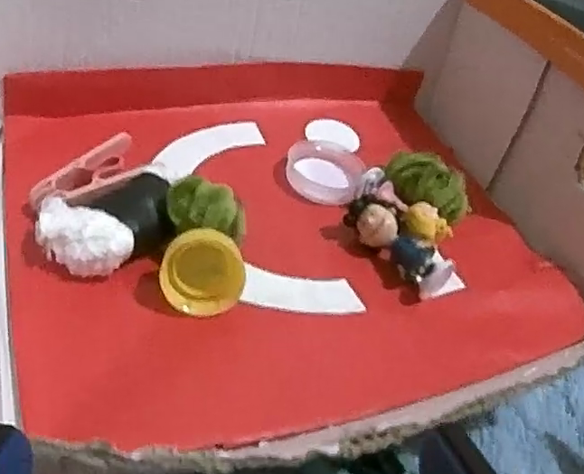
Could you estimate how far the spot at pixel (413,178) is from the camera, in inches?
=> about 10.5 in
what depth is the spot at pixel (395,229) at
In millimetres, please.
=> about 246 mm
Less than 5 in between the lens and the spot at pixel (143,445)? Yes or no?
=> no
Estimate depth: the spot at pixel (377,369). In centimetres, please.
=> about 20.1 cm
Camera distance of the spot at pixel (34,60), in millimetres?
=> about 249 mm
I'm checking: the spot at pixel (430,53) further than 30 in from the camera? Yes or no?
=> no
